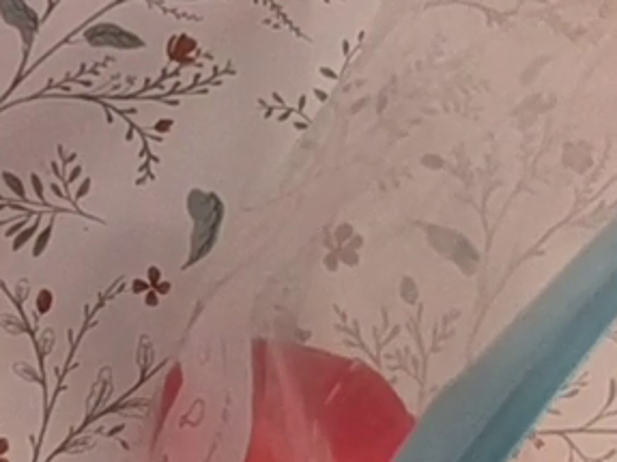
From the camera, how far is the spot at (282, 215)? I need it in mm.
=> About 261 mm.
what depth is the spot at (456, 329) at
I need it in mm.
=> About 263 mm.
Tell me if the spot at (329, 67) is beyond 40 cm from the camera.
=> Nope.
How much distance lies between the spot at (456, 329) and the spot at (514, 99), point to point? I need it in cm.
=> About 9.4 cm.
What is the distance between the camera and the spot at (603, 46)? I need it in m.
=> About 0.290 m.
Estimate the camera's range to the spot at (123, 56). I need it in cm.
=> About 26.0 cm.
